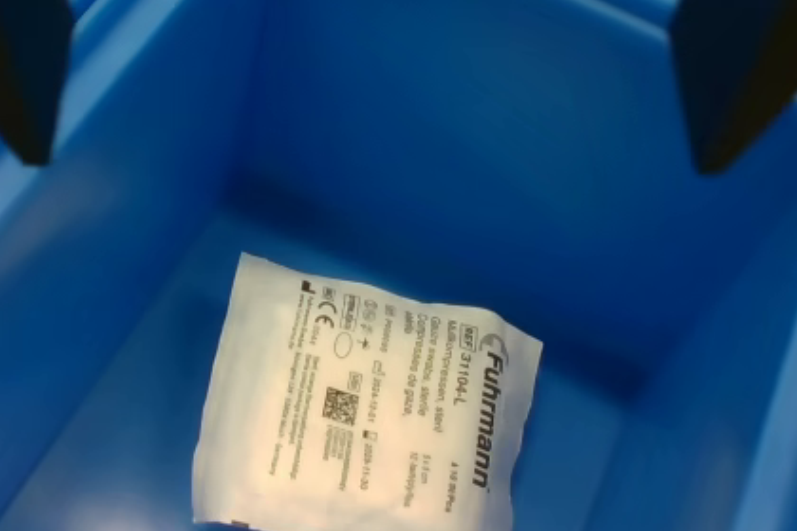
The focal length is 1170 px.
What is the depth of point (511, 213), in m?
0.307
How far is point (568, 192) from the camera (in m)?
0.292
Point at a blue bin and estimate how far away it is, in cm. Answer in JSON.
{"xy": [357, 73], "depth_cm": 29.8}
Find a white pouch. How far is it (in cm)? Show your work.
Pixel: (367, 410)
Opposite edges: (209, 395), (512, 464)
Size in pixels = sqrt((512 - 209)**2 + (464 - 395)**2) = 311 px
True size ~ 7.7 cm
Depth = focal length * true size / size in pixels = 1170 * 7.7 / 311 = 29.0 cm
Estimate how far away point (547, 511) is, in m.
0.308
